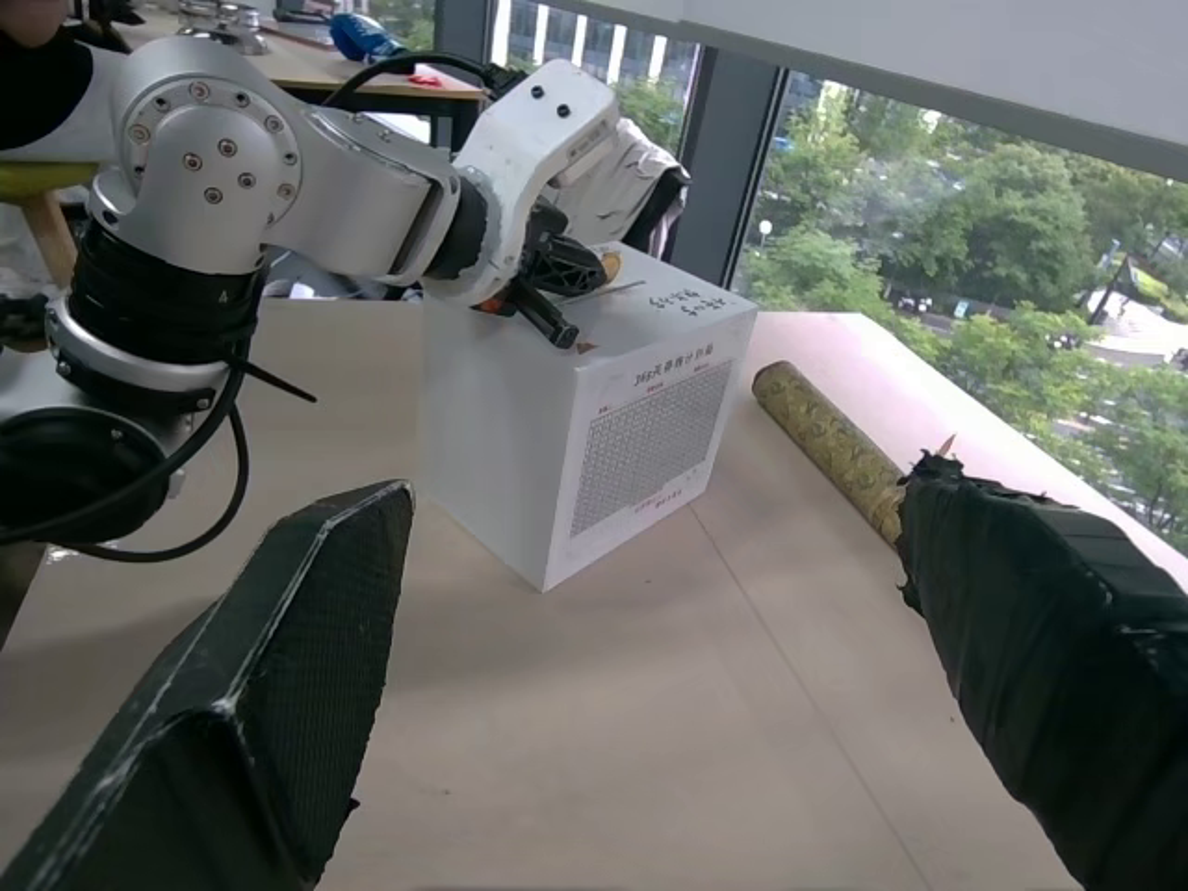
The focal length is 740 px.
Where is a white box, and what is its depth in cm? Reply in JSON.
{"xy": [554, 453], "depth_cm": 36.5}
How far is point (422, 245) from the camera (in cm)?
28.8
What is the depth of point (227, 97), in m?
0.225
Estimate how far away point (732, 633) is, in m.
0.413
